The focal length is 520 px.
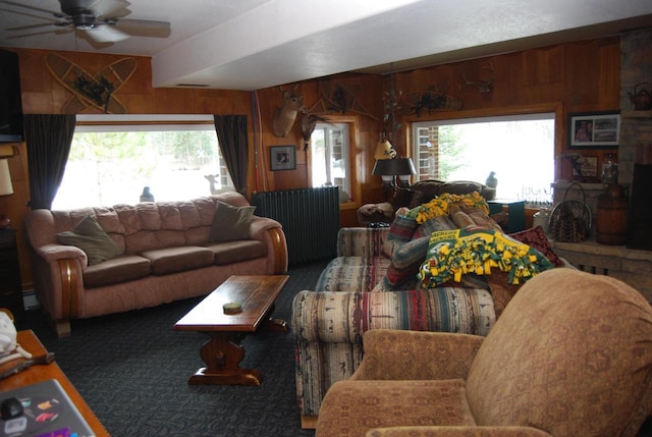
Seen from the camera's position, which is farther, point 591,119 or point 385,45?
point 591,119

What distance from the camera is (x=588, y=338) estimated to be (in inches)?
58.3

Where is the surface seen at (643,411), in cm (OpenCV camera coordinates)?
(92, 56, 151)

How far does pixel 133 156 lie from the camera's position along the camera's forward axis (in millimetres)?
5785

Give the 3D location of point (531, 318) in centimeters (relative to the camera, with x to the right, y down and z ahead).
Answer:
(70, 34, 177)

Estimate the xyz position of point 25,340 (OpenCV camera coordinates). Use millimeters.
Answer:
(-1563, 637, 2709)

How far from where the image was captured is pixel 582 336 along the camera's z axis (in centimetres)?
150

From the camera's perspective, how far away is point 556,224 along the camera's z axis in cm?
527

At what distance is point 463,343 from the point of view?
7.13 feet

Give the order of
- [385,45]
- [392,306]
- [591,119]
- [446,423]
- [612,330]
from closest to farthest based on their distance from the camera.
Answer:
[612,330] → [446,423] → [392,306] → [385,45] → [591,119]

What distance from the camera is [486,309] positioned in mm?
2354

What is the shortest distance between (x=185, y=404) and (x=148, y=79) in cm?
387

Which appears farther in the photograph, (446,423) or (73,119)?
(73,119)

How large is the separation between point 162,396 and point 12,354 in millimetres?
1014

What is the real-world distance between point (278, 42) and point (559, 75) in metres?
3.64

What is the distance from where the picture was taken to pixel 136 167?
5816mm

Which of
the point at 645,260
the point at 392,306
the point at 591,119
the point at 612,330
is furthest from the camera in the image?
the point at 591,119

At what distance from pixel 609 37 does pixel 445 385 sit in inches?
187

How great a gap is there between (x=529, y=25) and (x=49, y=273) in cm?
402

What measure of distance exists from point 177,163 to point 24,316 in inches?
90.3

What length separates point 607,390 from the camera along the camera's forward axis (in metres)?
1.41

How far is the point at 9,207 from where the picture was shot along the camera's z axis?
16.3 feet
